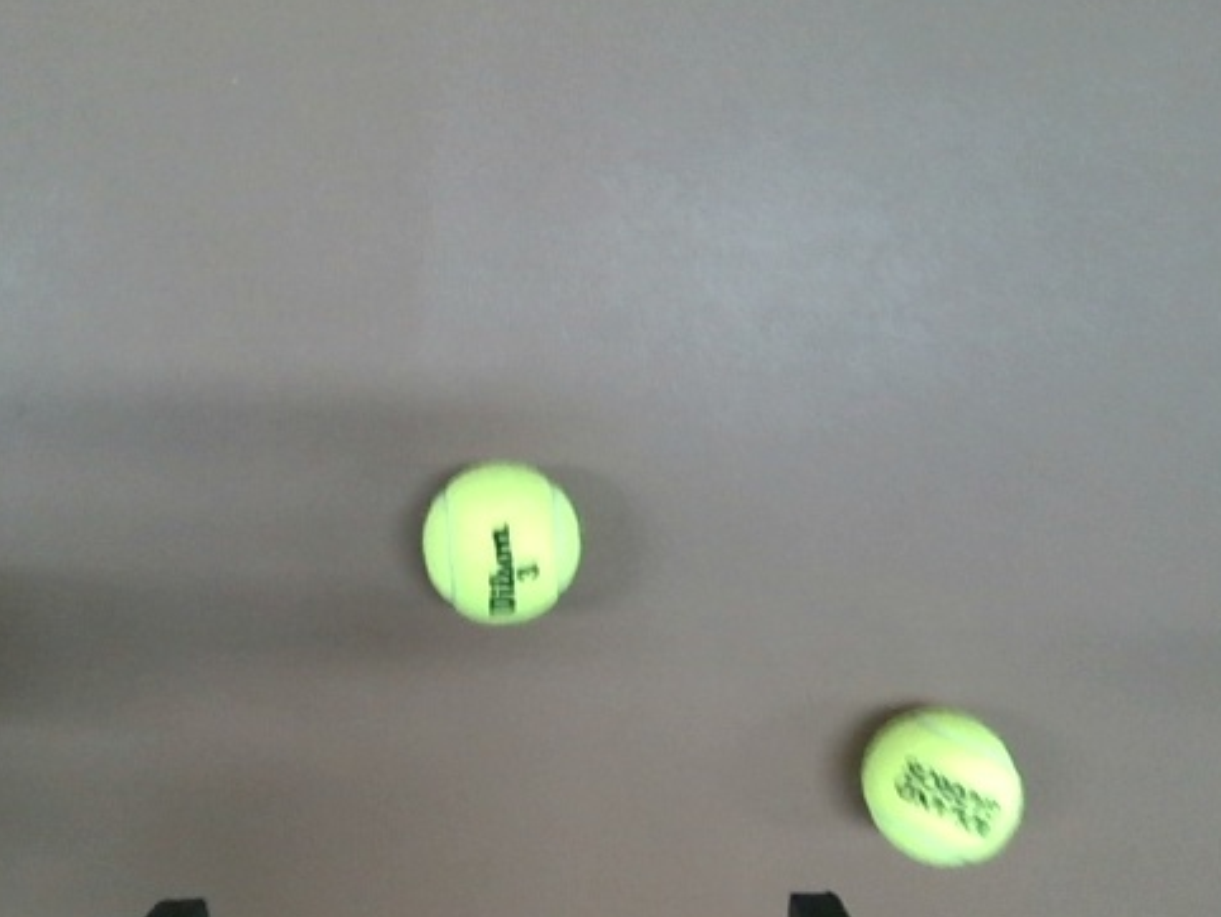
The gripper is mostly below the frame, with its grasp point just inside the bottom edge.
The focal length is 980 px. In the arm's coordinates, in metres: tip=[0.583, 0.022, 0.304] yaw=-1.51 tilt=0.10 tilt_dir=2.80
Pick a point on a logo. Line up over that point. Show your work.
Logo: at (505, 543)
Spot straight below the gripper: (557, 576)
Gap right in the image ≈ -0.021 m
Gap up in the image ≈ 0.016 m
Image right, in the arm's axes = (cos(yaw), sin(yaw)) = (cos(-1.51), sin(-1.51)) = (0.061, -0.998)
Image up, in the arm's axes = (-sin(yaw), cos(yaw)) = (0.998, 0.061)
Move = gap right × image right + gap up × image up = -0.021 × (0.061, -0.998) + 0.016 × (0.998, 0.061) = (0.015, 0.022) m
Goal = tip + move = (0.583, 0.022) + (0.015, 0.022) = (0.598, 0.044) m
Length of the move = √(0.015² + 0.022²) = 0.027 m
Lined up to begin with (within 0.02 m)? 0.027 ≥ 0.02, so no
